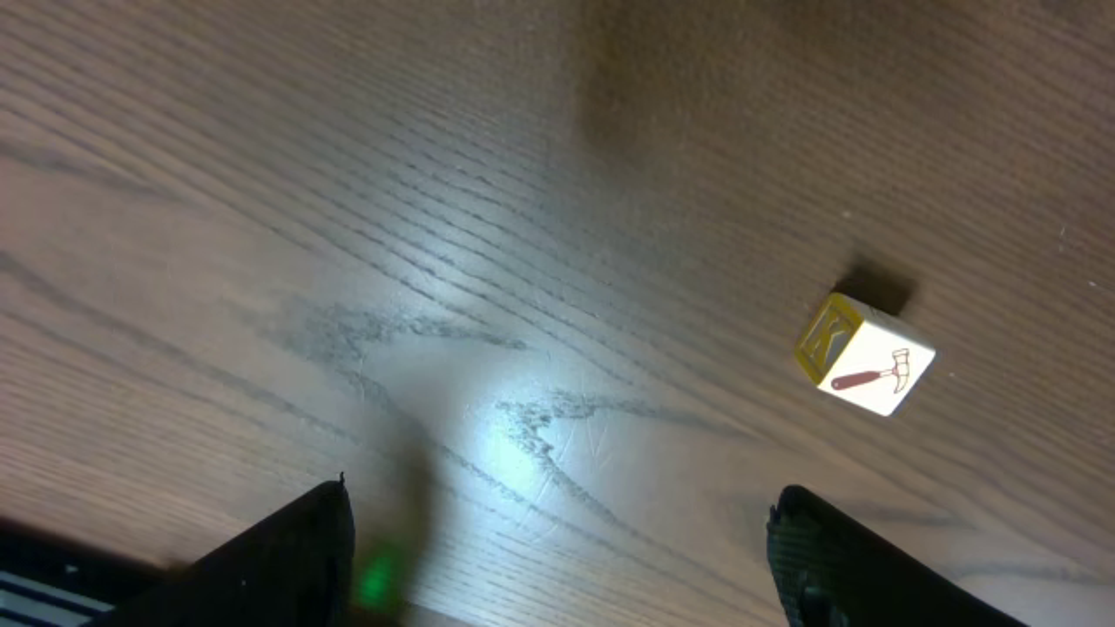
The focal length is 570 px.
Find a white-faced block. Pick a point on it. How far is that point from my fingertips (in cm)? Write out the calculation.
Where the fingertips would meet: pixel (556, 515), depth ~ 9.5 cm
White-faced block: pixel (864, 356), depth ~ 19.7 cm
Ahead = object depth - fingertip depth = 19.7 - 9.5 = 10.2 cm
Right of the fingertips ~ 10.7 cm
Down from the fingertips ~ -1.9 cm
Straight-line distance = sqrt(ahead**2 + right**2 + down**2) = sqrt(10.2**2 + 10.7**2 + (-1.9)**2) = 14.9 cm
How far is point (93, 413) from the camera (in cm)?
25.5
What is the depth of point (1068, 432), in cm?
23.9
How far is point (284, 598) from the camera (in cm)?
7.5
